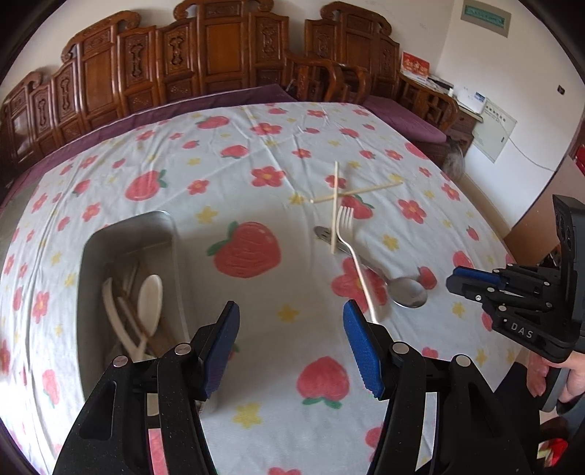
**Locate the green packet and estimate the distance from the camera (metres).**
not in the image

**So how far is point (458, 175) from point (443, 239) (metres)? Just the number.**
1.645

**Give the pixel coordinates of the cream spoon.**
(150, 296)

**At which pixel can you see the tabletop, and how far away, in metres?**
(256, 154), 0.376 meters

**Give a pixel on the grey metal tray, and its distance along the optical axis in metres.**
(124, 234), 0.211 meters

